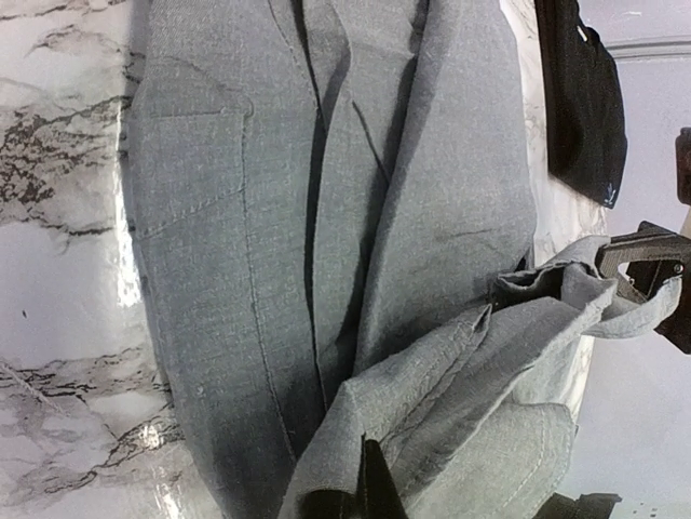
Q1. Estimate how far from the lens the point at (393,329) is. Report lengths in m. A rough figure will do. Tell me briefly.
A1. It's 0.14m away.

Q2. What's the range from the camera to the point at (485,224), in m? A rough figure will do. Tell me briefly.
A2. The camera is 0.19m from the point at (485,224).

Q3. Let me check the distance from the point at (97,362) to the point at (449,161). Report lengths in m. A rough figure will do. Tell me briefly.
A3. They're about 0.16m apart.

